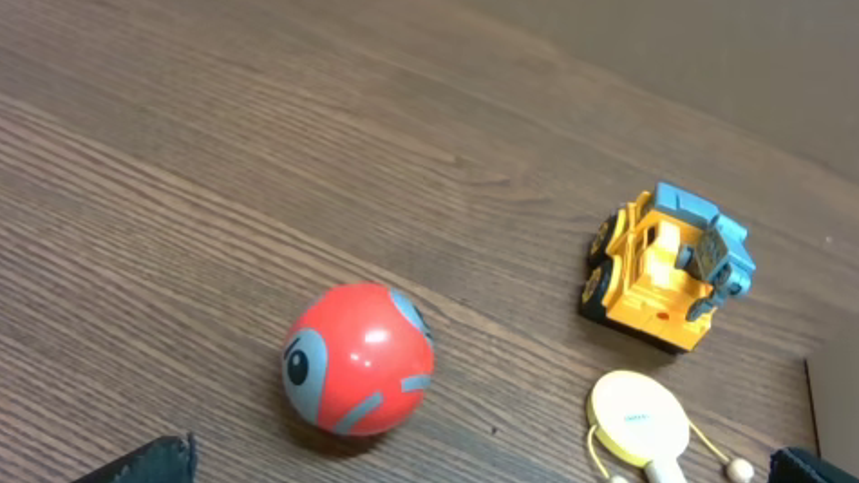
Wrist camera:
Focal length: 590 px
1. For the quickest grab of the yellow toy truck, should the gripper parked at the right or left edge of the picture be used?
right
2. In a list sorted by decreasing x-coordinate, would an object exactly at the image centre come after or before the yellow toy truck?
after
